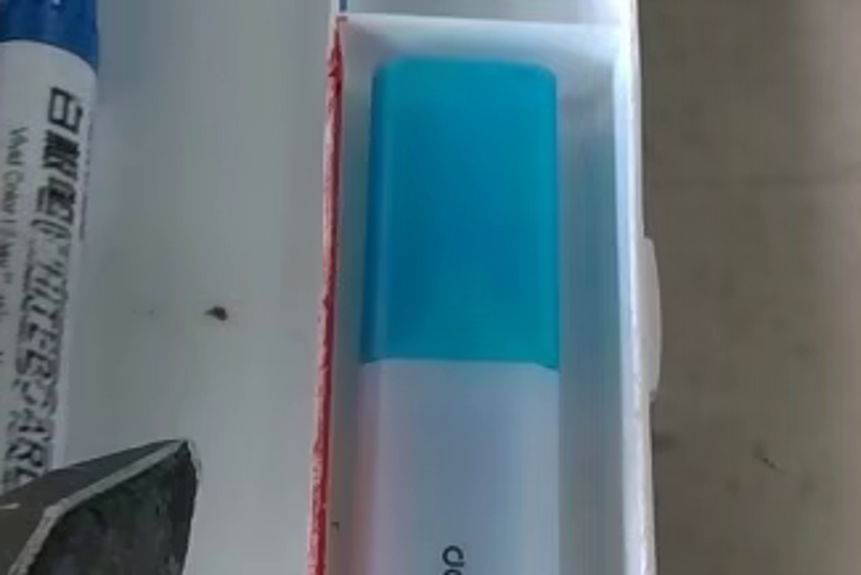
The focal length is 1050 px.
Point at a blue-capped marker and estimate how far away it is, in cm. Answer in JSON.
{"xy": [1, 427], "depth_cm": 11.7}
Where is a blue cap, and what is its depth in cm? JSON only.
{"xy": [459, 263], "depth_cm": 12.4}
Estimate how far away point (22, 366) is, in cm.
12.0
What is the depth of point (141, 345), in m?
0.127
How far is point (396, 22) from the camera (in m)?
0.134
